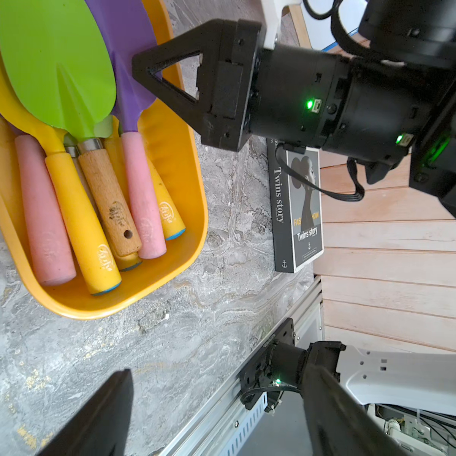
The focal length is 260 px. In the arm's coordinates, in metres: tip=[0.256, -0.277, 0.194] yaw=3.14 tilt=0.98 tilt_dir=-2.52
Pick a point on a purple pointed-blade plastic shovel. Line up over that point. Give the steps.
Purple pointed-blade plastic shovel: at (122, 18)
Spot straight below the gripper: (83, 320)
Offset right in the picture ≈ 0.020 m
Offset up in the picture ≈ 0.199 m
Picture right, in the arm's axes = (cos(yaw), sin(yaw)) = (cos(3.14), sin(3.14)) = (-1.000, 0.002)
Picture up, in the arm's axes = (-sin(yaw), cos(yaw)) = (-0.002, -1.000)
Move = offset right · picture right + offset up · picture up = 0.020 · (-1.000, 0.002) + 0.199 · (-0.002, -1.000) = (-0.020, -0.199) m
Target = tip + move = (0.256, -0.277) + (-0.020, -0.199) = (0.236, -0.476) m
Length of the move = √((-0.020)² + (-0.199)²) = 0.200 m
Lined up before moving (within 0.02 m)? 0.200 ≥ 0.02, so no
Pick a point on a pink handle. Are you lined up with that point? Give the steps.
Pink handle: at (142, 197)
Spot straight below the gripper: (83, 320)
Offset right in the picture ≈ 0.053 m
Offset up in the picture ≈ 0.084 m
Picture right, in the arm's axes = (cos(yaw), sin(yaw)) = (cos(3.14), sin(3.14)) = (-1.000, 0.002)
Picture up, in the arm's axes = (-sin(yaw), cos(yaw)) = (-0.002, -1.000)
Move = offset right · picture right + offset up · picture up = 0.053 · (-1.000, 0.002) + 0.084 · (-0.002, -1.000) = (-0.053, -0.084) m
Target = tip + move = (0.256, -0.277) + (-0.053, -0.084) = (0.203, -0.361) m
Length of the move = √((-0.053)² + (-0.084)²) = 0.099 m
Lined up (within 0.02 m)? 0.099 ≥ 0.02, so no
